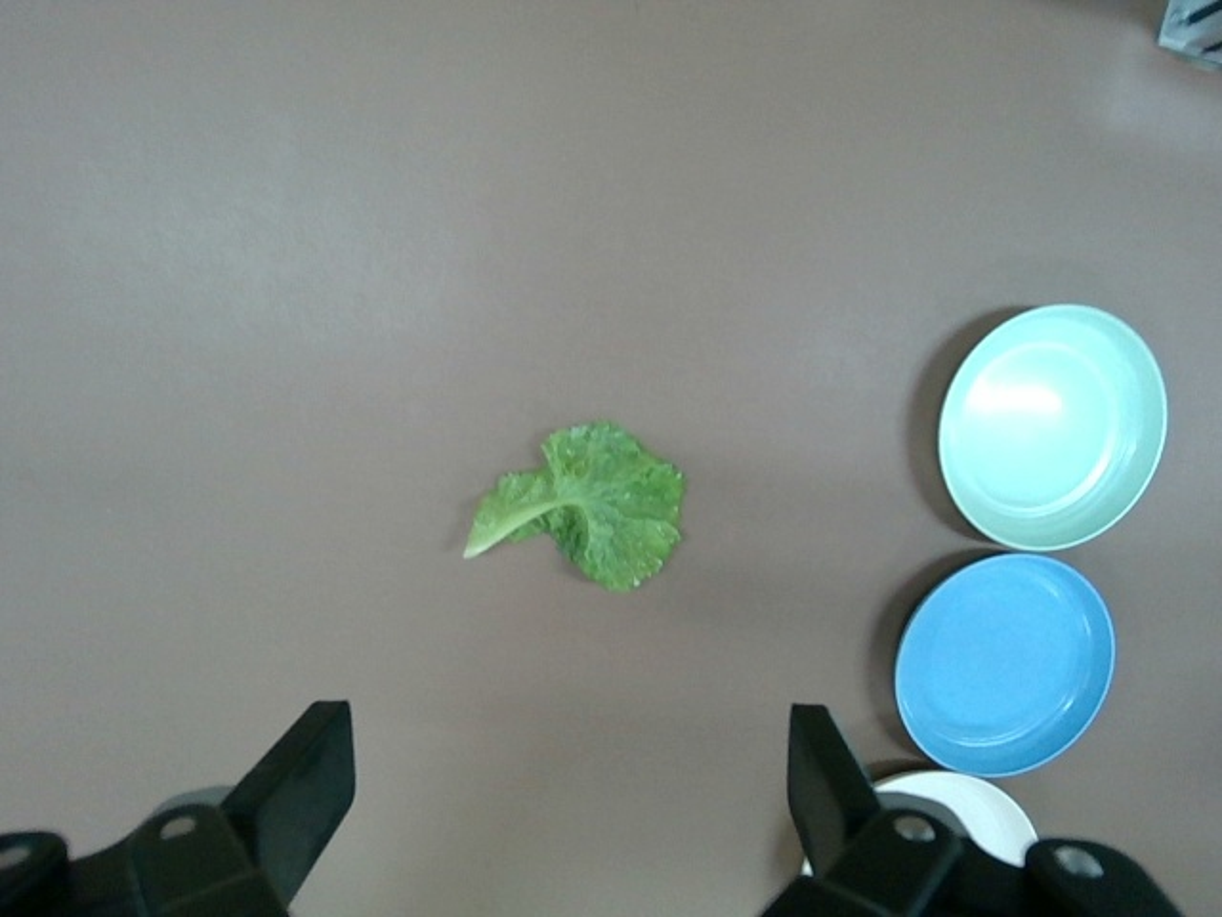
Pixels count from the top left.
If you stretched a string from the leaf at pixel x=604, y=497 straight to the blue plate at pixel x=1007, y=650, how long would it be in centimeters?
Measured in 3D, the distance from the leaf at pixel x=604, y=497 to the blue plate at pixel x=1007, y=650 is 38 centimeters.
I need the width of the blue plate at pixel x=1007, y=650. Report lengths in centimeters.
For the blue plate at pixel x=1007, y=650, the width is 20 centimeters.
